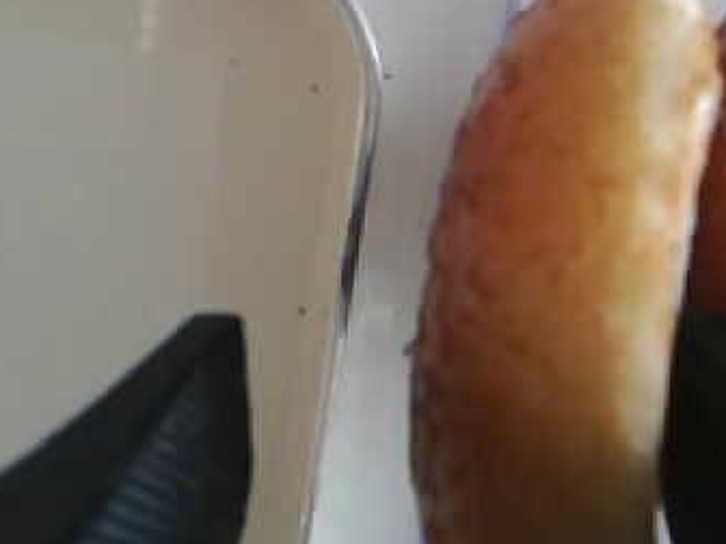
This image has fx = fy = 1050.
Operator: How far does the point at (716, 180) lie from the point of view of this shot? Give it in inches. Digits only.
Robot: 4.7
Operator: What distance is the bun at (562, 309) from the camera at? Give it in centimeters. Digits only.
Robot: 9.3
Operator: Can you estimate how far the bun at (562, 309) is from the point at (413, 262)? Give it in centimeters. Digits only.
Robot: 11.1
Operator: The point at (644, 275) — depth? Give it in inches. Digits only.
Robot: 3.5
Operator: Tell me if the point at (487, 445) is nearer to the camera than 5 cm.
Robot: no
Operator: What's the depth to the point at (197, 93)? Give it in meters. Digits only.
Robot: 0.203
